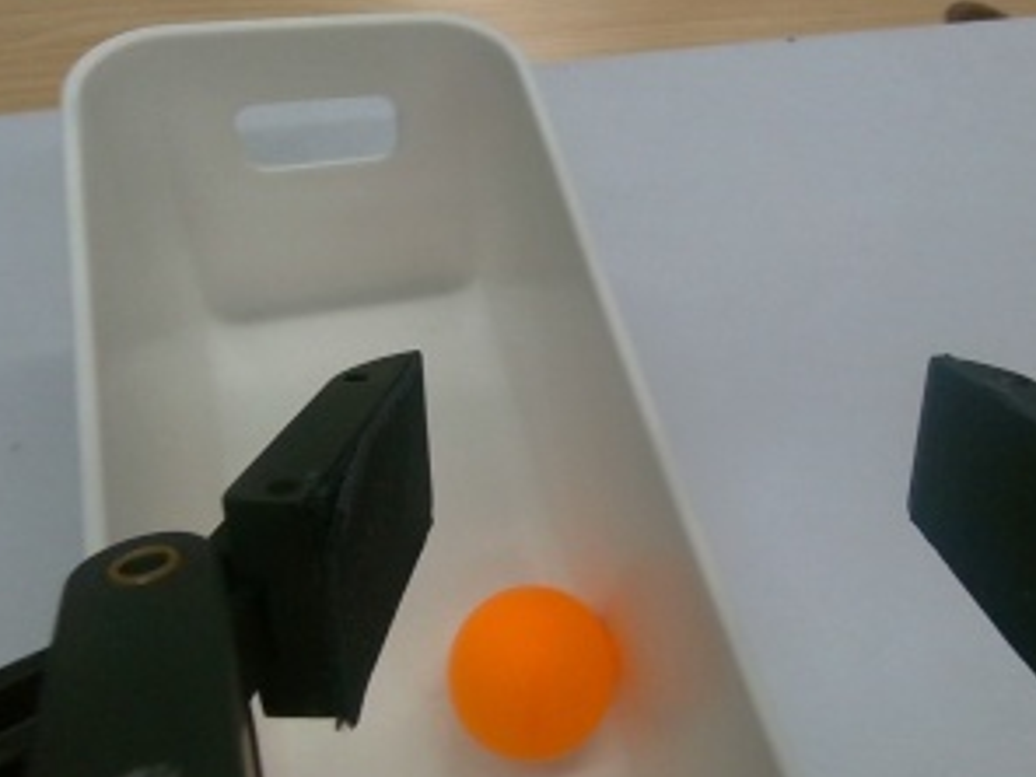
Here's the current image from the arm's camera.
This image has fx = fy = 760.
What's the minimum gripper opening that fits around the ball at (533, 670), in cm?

roughly 4.1 centimeters

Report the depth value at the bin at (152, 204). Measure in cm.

About 19.1 centimeters from the camera.

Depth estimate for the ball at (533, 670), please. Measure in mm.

Around 182 millimeters.

